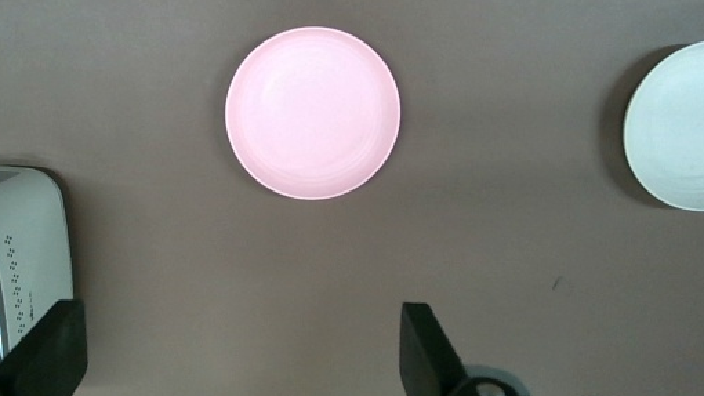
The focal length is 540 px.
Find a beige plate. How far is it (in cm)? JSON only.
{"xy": [675, 126], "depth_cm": 61.1}
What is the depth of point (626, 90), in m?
0.622
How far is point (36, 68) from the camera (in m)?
0.628
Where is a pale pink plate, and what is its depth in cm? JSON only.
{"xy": [312, 111], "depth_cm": 63.0}
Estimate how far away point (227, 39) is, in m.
0.621
